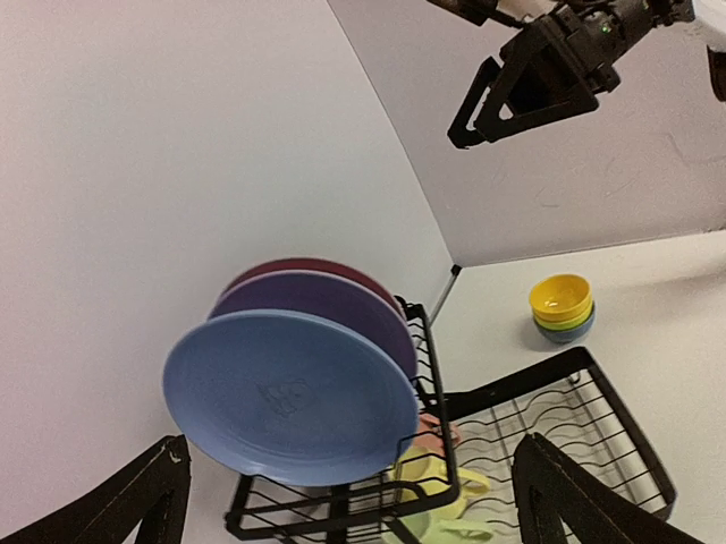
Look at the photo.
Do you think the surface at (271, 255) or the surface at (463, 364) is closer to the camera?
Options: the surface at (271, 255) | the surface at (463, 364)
the surface at (271, 255)
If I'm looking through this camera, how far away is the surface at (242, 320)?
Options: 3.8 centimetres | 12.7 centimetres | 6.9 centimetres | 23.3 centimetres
23.3 centimetres
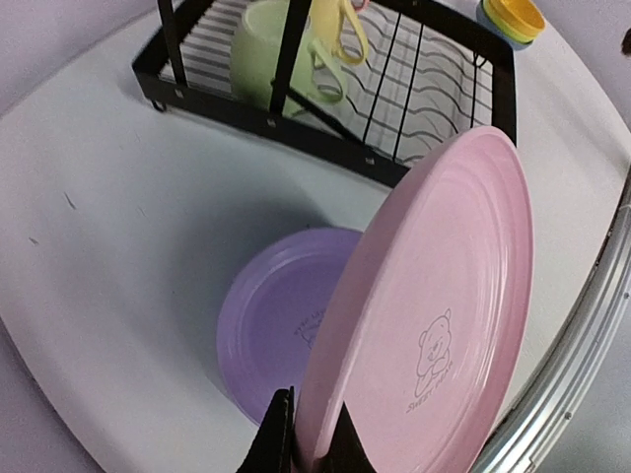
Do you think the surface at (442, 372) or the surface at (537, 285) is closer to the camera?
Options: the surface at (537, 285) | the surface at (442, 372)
the surface at (442, 372)
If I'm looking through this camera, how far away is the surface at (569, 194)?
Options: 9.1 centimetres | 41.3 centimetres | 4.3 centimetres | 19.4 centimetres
41.3 centimetres
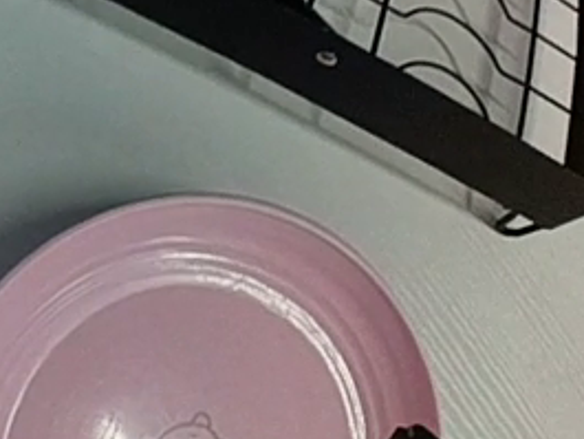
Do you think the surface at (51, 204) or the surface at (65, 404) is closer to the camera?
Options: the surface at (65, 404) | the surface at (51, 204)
the surface at (65, 404)
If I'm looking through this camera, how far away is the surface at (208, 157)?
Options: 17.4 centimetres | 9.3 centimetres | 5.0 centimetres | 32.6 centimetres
32.6 centimetres
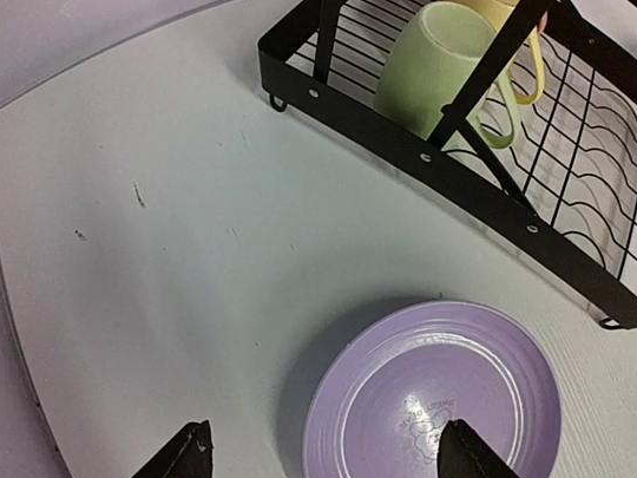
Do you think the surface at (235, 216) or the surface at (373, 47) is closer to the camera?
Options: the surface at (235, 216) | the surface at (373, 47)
the surface at (235, 216)
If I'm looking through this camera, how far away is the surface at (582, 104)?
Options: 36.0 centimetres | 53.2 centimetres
36.0 centimetres
